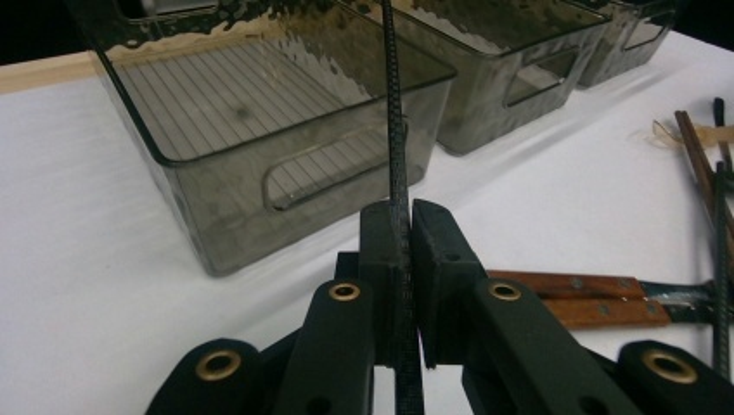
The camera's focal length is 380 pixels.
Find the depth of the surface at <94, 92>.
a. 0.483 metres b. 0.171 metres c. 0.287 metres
c
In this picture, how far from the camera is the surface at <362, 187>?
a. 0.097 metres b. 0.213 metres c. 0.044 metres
b
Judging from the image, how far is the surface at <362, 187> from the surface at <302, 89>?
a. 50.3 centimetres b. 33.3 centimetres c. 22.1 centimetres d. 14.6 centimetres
d
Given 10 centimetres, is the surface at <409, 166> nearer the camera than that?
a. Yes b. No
b
